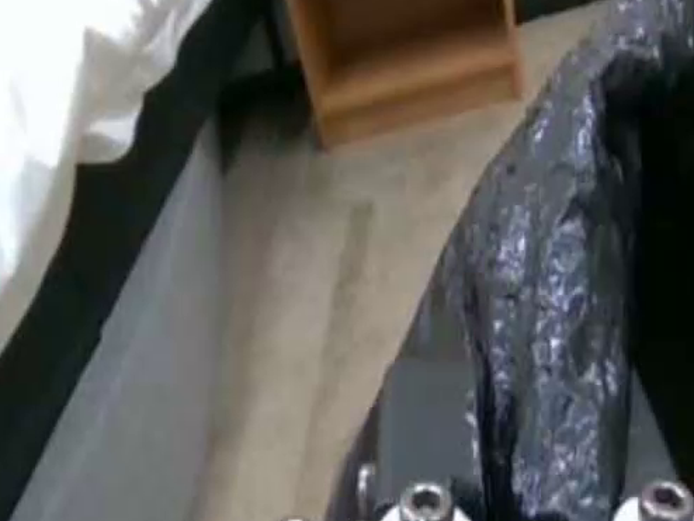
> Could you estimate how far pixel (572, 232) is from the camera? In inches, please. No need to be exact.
4 inches.
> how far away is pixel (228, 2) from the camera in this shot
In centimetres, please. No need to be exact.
124 centimetres.
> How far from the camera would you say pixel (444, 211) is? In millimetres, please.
1109 millimetres.
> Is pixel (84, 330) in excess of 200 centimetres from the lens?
No.
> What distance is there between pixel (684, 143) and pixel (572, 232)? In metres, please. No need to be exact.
0.06 metres.
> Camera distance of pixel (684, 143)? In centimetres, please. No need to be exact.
15 centimetres.
